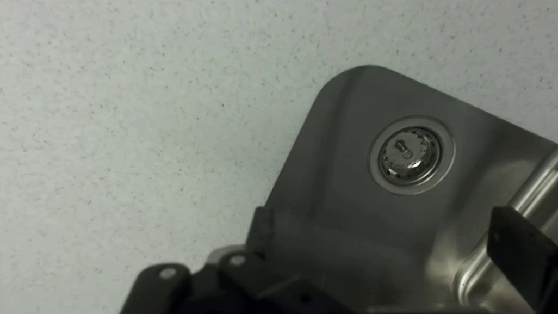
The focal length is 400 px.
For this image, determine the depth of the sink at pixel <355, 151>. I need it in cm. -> roughly 51.6 cm
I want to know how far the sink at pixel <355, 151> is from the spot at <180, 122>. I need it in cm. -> roughly 26.3 cm
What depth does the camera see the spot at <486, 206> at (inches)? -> roughly 21.8 in
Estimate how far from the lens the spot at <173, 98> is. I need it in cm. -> roughly 31.3 cm
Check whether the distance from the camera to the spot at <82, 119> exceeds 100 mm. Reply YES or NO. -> YES
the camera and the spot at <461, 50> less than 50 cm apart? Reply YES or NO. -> YES
